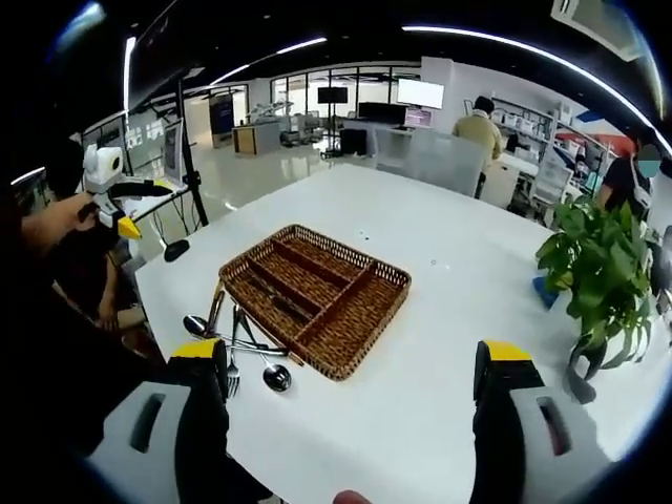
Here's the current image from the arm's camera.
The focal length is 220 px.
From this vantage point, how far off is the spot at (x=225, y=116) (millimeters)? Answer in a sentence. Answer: Looking through the camera, the spot at (x=225, y=116) is about 5040 millimeters away.
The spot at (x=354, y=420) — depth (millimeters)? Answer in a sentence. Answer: In this image, the depth of the spot at (x=354, y=420) is roughly 252 millimeters.
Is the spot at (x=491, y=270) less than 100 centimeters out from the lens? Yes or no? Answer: yes
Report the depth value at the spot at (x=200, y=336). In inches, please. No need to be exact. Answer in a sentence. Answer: Along the camera's viewing axis, the spot at (x=200, y=336) is 13 inches out.
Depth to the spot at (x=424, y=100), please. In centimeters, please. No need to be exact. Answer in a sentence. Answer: The camera sees the spot at (x=424, y=100) at a depth of 238 centimeters.
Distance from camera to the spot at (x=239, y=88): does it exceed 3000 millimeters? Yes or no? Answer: yes
